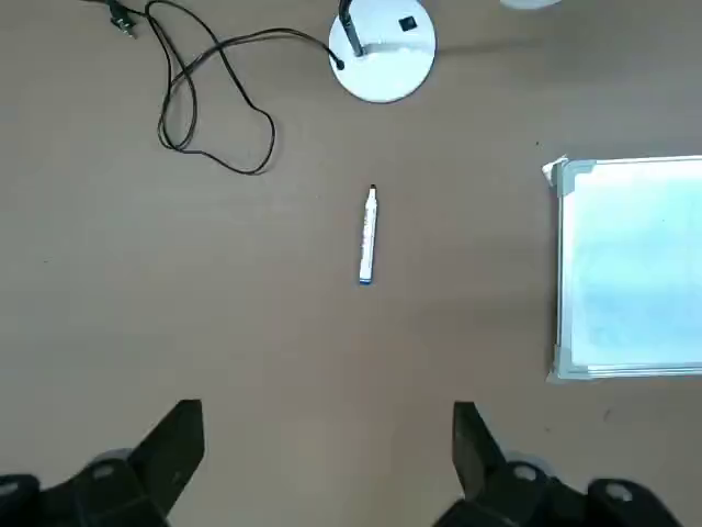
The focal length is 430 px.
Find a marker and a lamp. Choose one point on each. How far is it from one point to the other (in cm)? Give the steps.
Marker: pixel (366, 237), depth ≈ 58.1 cm
Lamp: pixel (382, 48), depth ≈ 54.7 cm
Gap in the image plane ≈ 24.3 cm
Depth gap = 58.1 - 54.7 = 3.4 cm
Distance = √(gap in the image plane² + depth gap²) = √(24.3² + 3.4²) = 24.5 cm
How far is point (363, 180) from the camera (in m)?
0.580
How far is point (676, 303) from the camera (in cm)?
57.0
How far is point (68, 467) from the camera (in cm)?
65.7
